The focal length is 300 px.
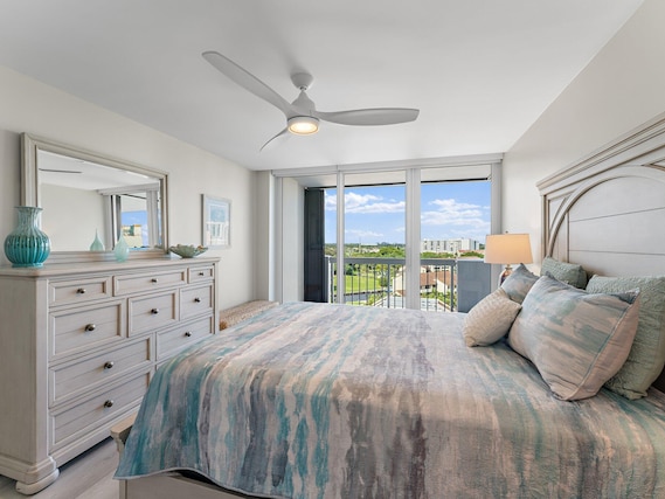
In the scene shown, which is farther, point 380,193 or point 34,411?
point 380,193

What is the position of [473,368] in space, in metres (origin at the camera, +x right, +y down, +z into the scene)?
(0.63, 0.53, 1.30)

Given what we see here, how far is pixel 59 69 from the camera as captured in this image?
73.7 inches

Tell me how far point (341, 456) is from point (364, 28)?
6.40 feet

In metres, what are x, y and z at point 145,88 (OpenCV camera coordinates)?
(-1.32, -1.14, 2.11)

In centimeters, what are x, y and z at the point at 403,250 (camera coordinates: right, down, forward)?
(101, 2, 415)

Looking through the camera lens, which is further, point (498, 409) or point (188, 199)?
point (188, 199)

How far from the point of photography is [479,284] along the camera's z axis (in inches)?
154

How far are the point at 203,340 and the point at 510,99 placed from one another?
108 inches

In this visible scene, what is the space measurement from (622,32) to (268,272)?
413 centimetres

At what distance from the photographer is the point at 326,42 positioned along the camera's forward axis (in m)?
1.62

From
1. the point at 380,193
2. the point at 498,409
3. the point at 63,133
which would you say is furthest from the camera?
the point at 380,193

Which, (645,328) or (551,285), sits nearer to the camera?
(645,328)

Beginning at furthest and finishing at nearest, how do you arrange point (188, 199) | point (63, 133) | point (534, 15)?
point (188, 199), point (63, 133), point (534, 15)

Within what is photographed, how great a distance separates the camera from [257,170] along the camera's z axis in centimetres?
443

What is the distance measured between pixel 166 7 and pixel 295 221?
11.2 feet

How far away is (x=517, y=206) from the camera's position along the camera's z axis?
3.13 meters

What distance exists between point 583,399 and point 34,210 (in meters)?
2.89

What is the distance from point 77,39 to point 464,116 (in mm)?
2701

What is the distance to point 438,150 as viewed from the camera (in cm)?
351

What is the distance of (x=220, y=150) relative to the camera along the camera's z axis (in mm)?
3516

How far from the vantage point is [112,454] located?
1.91 m

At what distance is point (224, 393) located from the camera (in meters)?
1.23
